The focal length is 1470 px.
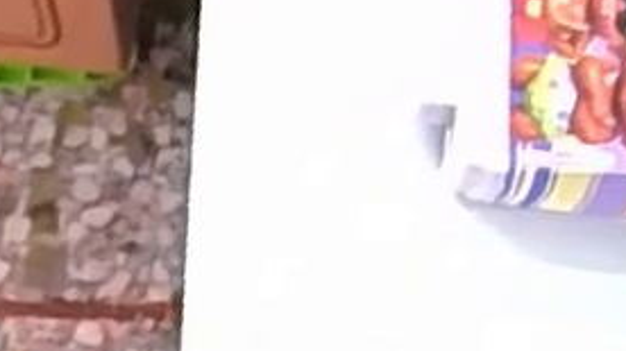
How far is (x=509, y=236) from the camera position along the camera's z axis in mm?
408

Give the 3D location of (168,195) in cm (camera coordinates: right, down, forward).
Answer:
(-10.9, 1.6, 111.2)

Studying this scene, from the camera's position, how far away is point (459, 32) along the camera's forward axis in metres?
0.406

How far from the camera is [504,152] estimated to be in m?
0.391

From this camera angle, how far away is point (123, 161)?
1133 mm

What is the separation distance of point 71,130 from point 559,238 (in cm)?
77.6

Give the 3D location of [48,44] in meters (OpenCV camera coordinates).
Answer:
(-0.168, -0.083, 0.938)

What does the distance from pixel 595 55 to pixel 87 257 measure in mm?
742

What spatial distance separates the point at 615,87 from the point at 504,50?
0.103 ft

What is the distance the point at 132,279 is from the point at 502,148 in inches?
28.62

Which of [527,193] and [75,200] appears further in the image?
[75,200]

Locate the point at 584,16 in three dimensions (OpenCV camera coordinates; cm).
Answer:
(7.4, -4.3, 40.0)

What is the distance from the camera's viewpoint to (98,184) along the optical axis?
111.9 centimetres

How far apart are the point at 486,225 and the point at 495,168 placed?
0.023m

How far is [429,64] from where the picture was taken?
16.06 inches

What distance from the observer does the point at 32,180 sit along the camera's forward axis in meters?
1.116

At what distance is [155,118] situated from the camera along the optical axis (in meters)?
1.149

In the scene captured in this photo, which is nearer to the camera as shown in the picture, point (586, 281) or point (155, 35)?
point (586, 281)

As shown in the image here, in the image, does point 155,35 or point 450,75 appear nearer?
point 450,75

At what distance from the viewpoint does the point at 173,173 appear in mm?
1133

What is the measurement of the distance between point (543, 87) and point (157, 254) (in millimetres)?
729
